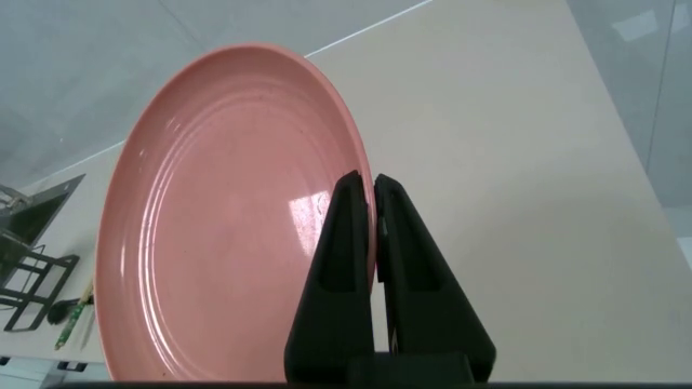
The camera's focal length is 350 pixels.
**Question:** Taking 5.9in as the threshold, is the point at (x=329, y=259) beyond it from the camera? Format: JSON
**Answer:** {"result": false}

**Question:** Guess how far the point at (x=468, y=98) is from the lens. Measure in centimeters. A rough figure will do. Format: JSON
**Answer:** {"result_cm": 41}

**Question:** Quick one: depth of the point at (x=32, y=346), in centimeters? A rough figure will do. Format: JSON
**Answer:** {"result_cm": 64}

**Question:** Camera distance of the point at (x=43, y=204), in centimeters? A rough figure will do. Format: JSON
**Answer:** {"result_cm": 111}

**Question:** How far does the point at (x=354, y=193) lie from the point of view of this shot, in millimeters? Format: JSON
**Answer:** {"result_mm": 106}

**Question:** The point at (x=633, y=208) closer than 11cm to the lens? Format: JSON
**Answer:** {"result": false}

